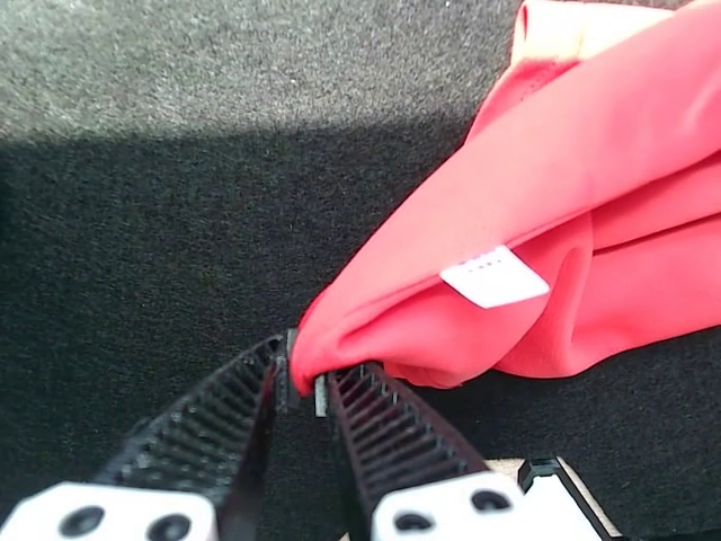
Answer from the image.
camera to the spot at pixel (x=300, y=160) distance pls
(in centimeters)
That's 18.0 cm.
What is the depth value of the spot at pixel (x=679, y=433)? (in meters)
The camera is 0.222 m from the spot at pixel (x=679, y=433).
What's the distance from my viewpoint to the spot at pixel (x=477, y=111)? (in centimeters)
Approximately 17.2 cm.
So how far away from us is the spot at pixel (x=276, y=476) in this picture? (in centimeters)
22.8 cm from the camera.
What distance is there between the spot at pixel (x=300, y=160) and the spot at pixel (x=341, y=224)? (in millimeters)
It's about 27 mm.
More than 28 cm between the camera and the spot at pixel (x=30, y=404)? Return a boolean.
False
